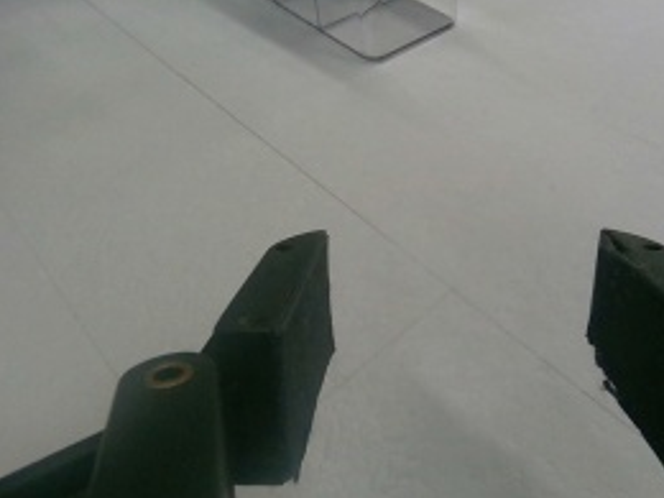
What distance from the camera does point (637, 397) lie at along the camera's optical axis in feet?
0.27

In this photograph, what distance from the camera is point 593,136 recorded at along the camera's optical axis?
21.5 cm

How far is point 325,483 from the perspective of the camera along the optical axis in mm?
144

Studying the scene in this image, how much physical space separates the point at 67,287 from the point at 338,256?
0.09m

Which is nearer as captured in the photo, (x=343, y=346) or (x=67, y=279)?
(x=343, y=346)

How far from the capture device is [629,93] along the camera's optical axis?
0.753 ft

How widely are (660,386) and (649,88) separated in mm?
205

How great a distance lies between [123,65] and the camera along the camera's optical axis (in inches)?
11.28

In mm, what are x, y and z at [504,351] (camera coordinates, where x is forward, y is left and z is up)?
(160, -51, -31)

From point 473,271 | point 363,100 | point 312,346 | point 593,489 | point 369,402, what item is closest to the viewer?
point 312,346

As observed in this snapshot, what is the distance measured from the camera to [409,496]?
0.14 meters

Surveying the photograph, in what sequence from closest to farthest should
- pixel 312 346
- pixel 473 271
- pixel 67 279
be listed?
pixel 312 346
pixel 473 271
pixel 67 279

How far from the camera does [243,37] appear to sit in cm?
29.2

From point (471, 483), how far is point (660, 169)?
142mm

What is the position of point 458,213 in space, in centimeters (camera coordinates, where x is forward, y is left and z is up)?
(19.7, -4.6, 1.3)

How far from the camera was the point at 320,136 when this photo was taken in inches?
9.24

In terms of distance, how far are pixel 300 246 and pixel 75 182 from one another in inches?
6.56

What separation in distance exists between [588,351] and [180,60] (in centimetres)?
23.2

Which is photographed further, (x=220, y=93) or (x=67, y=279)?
(x=220, y=93)

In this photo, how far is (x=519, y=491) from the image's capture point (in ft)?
0.44

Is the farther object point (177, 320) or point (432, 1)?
point (432, 1)

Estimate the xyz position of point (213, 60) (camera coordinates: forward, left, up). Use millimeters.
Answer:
(281, 57, 92)

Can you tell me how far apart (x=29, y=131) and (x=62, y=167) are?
0.03 meters
